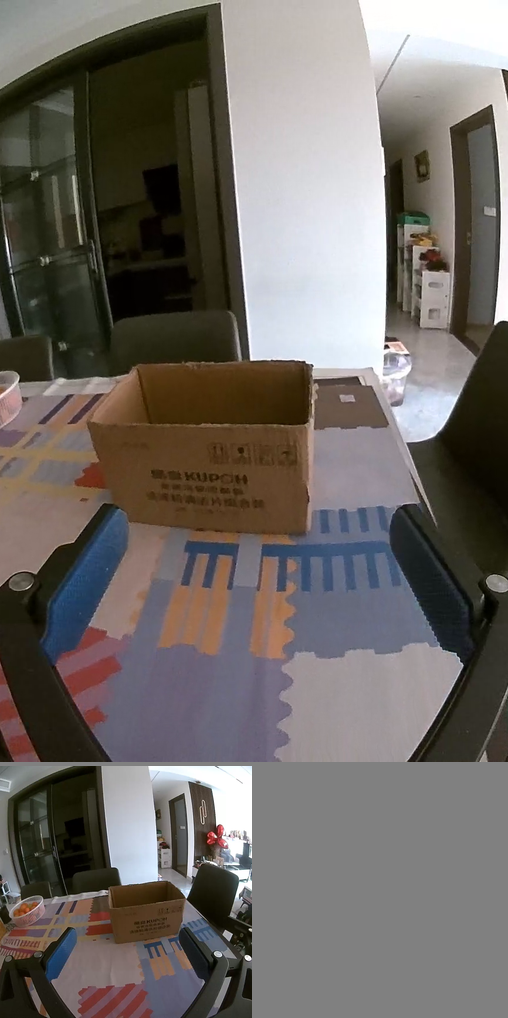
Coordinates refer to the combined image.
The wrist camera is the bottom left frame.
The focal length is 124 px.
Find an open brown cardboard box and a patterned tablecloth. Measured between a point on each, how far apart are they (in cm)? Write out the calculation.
Open brown cardboard box: at (145, 919), depth ≈ 35.7 cm
Patterned tablecloth: at (109, 963), depth ≈ 33.0 cm
Gap across the image ≈ 17.4 cm
Depth gap = 35.7 - 33.0 = 2.7 cm
Total distance = √(gap across the image² + depth gap²) = √(17.4² + 2.7²) = 17.6 cm
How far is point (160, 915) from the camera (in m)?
0.356
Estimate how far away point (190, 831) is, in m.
2.200
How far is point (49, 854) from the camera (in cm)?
144.6
